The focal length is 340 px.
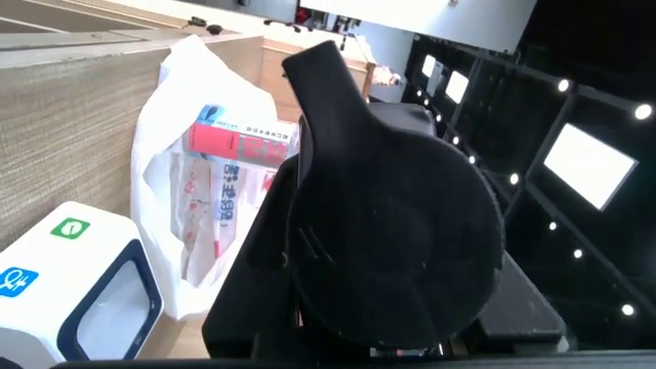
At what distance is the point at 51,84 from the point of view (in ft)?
0.70

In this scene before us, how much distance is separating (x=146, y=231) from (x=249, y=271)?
259 mm

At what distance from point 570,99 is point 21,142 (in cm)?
446.1

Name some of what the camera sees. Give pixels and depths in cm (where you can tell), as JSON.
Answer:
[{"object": "bag", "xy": [185, 205], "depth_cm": 47.7}, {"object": "dark pack", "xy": [388, 227]}]

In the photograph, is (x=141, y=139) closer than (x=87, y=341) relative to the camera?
No

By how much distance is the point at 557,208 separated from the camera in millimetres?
3609

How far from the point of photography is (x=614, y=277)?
298.8 centimetres

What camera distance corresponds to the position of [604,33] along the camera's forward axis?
134.04 inches

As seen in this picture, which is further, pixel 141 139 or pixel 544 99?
pixel 544 99

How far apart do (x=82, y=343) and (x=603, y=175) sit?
12.858 ft

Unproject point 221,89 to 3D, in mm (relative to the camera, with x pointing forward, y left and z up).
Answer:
(341, 108, 96)

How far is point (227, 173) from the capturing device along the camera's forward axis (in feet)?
1.72

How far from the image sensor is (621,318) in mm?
2904

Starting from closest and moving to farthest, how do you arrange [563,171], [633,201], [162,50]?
[162,50] < [633,201] < [563,171]

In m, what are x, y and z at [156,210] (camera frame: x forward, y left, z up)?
(0.305, 0.157, -0.025)

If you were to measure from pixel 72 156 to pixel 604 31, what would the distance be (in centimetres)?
462.8

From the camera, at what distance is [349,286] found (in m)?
0.06

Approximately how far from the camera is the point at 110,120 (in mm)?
281
